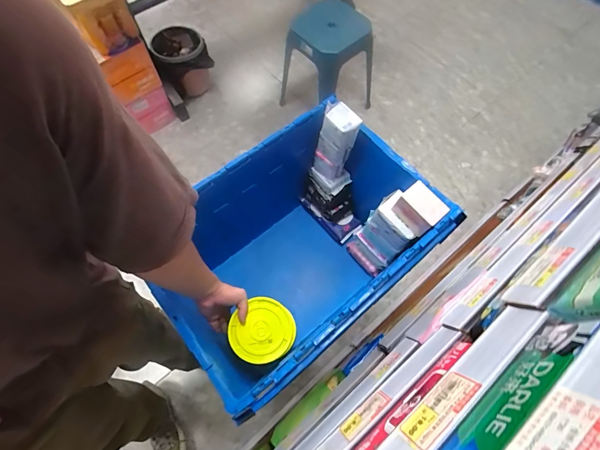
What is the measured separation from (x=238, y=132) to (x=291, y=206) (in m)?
1.14

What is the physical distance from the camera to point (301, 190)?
3.473ft

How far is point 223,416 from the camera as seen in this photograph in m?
1.33

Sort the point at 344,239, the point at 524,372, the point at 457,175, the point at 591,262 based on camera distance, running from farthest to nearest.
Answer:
the point at 457,175
the point at 344,239
the point at 591,262
the point at 524,372

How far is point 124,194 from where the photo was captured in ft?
1.15

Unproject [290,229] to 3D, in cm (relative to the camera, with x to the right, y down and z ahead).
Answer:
(-3.0, 1.6, 107.8)

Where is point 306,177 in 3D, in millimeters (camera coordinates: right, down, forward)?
(19, -144, 1018)

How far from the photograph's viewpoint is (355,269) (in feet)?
3.31

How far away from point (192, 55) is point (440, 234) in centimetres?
175.9

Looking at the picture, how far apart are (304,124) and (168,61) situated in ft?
4.57

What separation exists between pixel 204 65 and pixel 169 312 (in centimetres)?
165.3

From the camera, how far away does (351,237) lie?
3.324ft

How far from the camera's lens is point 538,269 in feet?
1.14

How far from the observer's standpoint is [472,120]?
6.440 feet

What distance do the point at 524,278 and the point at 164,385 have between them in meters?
1.39

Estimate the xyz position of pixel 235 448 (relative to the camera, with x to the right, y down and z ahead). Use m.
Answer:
(-0.244, 0.842, 1.255)

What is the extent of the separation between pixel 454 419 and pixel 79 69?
377 millimetres

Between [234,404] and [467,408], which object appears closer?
[467,408]

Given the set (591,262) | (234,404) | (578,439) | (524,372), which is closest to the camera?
(578,439)

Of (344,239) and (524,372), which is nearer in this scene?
(524,372)

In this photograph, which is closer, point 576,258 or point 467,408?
point 467,408

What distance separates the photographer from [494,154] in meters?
1.89

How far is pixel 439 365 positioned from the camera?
416 mm
